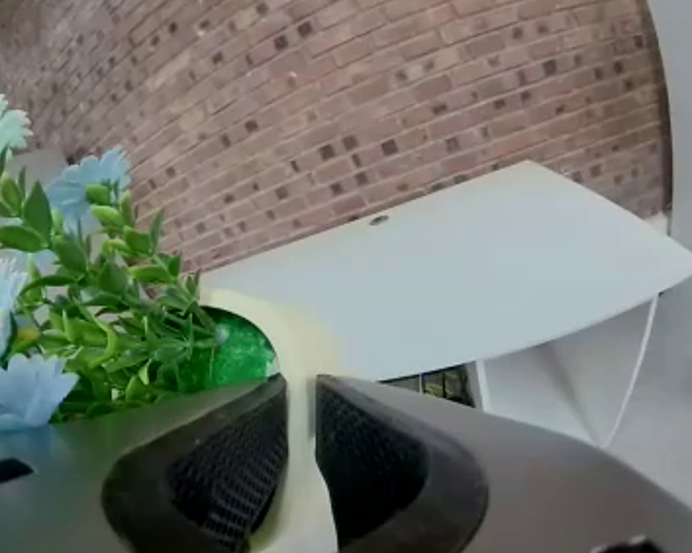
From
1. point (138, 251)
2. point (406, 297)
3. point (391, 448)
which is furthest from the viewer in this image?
point (406, 297)

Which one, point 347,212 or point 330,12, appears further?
point 347,212

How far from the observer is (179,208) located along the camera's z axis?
3.212 ft

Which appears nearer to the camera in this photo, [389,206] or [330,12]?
[330,12]

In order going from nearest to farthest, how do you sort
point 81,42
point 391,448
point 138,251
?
1. point 391,448
2. point 138,251
3. point 81,42

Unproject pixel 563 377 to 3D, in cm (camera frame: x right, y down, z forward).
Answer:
(70.6, 33.9, 86.2)

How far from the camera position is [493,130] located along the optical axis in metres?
0.769

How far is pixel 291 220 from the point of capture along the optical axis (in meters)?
0.974

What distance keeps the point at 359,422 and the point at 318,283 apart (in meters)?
0.617

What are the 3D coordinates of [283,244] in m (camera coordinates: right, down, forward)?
(-0.220, -0.112, 1.026)

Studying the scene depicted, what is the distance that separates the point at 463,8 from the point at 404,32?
0.589 feet

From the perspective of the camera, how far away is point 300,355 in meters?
0.117

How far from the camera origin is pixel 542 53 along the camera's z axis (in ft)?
2.079

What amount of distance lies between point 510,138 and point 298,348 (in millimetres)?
936

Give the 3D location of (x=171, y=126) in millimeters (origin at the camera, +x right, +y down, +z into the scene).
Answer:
(-581, -496, 811)

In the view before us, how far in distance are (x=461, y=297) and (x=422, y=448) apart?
1.438 feet

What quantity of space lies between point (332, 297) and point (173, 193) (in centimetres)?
76.0

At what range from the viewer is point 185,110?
0.782 meters

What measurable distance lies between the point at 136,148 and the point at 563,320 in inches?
49.87

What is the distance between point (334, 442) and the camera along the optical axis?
10.4 cm

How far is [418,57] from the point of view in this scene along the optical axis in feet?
2.229

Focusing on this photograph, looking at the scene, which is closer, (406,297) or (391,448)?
(391,448)

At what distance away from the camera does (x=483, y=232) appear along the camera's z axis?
0.598 metres
